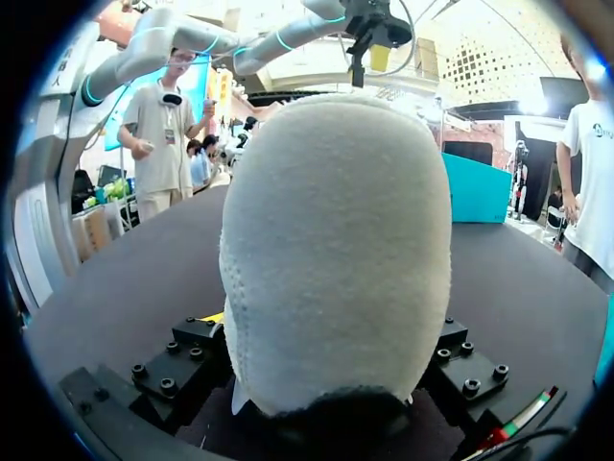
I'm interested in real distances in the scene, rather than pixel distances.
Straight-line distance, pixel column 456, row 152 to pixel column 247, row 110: 6.4 m.
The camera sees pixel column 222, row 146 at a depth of 3.6 m.
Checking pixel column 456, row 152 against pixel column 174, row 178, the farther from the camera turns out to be pixel column 456, row 152.
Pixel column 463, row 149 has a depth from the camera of 4.3 m.
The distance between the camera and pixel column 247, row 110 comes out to 5.1 m.
